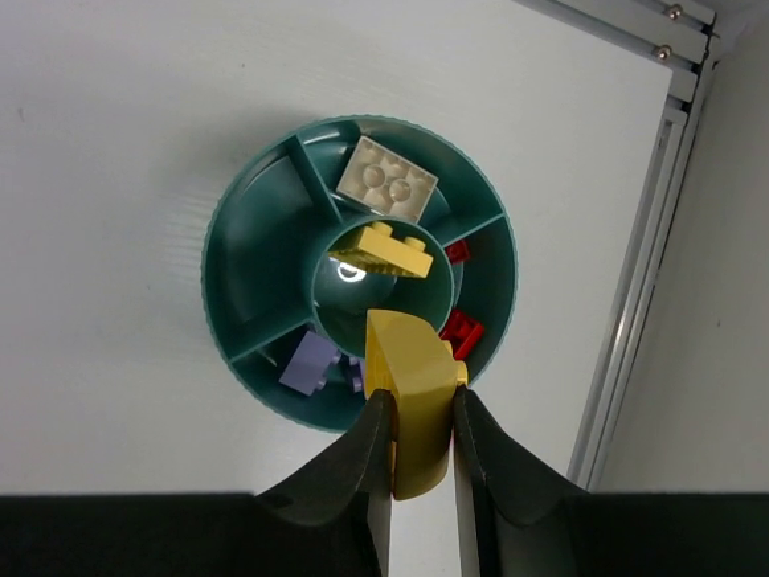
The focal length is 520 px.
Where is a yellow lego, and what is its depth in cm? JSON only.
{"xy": [368, 249], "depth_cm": 21.1}
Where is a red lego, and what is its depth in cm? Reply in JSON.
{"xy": [463, 331], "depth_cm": 27.4}
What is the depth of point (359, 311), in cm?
31.2
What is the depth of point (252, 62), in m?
0.290
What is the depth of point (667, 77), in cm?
37.8
